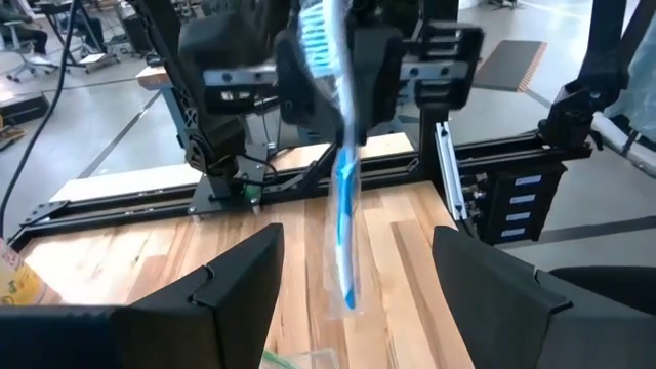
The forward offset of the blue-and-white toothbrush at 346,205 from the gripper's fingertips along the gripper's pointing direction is 6.8 cm.
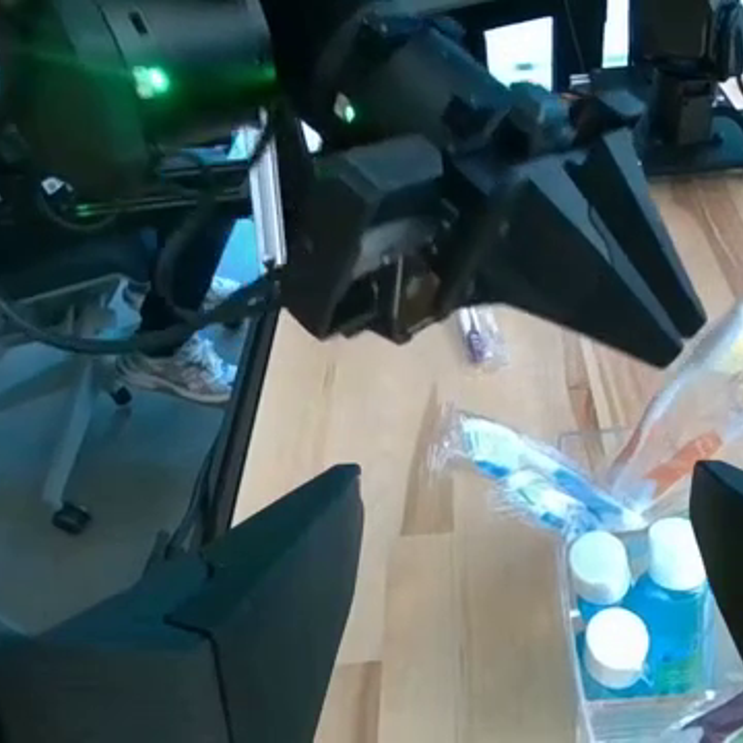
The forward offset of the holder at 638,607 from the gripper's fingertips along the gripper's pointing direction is 11.8 cm.
